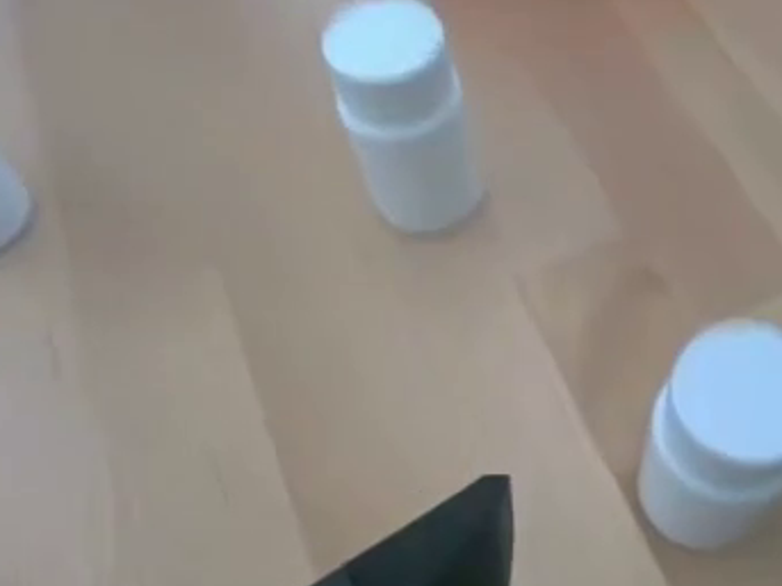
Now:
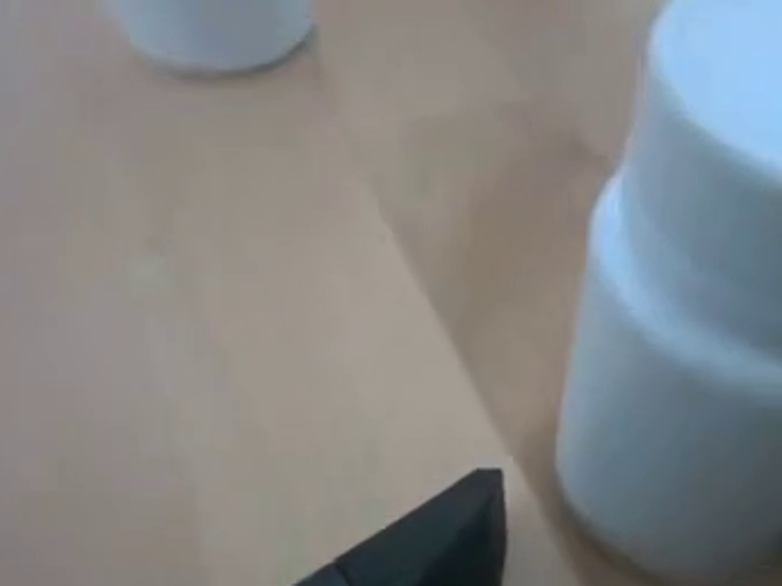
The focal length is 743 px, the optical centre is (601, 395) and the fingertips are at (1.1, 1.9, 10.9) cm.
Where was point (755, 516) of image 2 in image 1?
[728, 532]
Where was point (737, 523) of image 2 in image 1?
[720, 533]
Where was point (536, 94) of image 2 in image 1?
[627, 234]
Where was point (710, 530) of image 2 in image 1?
[708, 535]
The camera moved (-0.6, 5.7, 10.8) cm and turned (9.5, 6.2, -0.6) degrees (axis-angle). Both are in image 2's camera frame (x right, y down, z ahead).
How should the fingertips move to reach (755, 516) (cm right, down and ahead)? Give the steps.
Same point in image 1: (728, 532)
Lens distortion: small
With the camera's turn undone = (728, 532) rotated by (-9.5, -6.2, 0.6) degrees = (648, 663)
Disparity in y = 663 - 516 = 147 px
Pixels from centre = 663 - 395 = 268 px
Depth = (focal length * move down - pixels from centre * move ahead) / disparity = (743 * 5.7 - 268 * 10.8) / 147 = (4235.1 - 2894.4) / 147 = 1340.7 / 147 = 9.1 cm
Right of the camera = (x - centre x) * depth / focal length = (755 - 601) * 9.1 / 743 = 1.9 cm
Down from the camera = (y - centre y) * depth / focal length = (516 - 395) * 9.1 / 743 = 1.5 cm
From the fingertips = (right, down, depth) - fingertips = (1.9, 1.5, 9.1) - (1.1, 1.9, 10.9) = (0.8, -0.4, -1.8) cm
Between the fingers? yes
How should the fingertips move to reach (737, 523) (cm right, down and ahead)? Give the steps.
Same point in image 1: (720, 533)
Lens distortion: small
With the camera's turn undone = (720, 533) rotated by (-9.5, -6.2, 0.6) degrees = (640, 664)
Disparity in y = 664 - 523 = 141 px
Pixels from centre = 664 - 395 = 269 px
Depth = (focal length * move down - pixels from centre * move ahead) / disparity = (743 * 5.7 - 269 * 10.8) / 141 = (4235.1 - 2905.2) / 141 = 1329.9 / 141 = 9.4 cm
Right of the camera = (x - centre x) * depth / focal length = (737 - 601) * 9.4 / 743 = 1.7 cm
Down from the camera = (y - centre y) * depth / focal length = (523 - 395) * 9.4 / 743 = 1.6 cm
From the fingertips = (right, down, depth) - fingertips = (1.7, 1.6, 9.4) - (1.1, 1.9, 10.9) = (0.6, -0.3, -1.5) cm
Between the fingers? yes
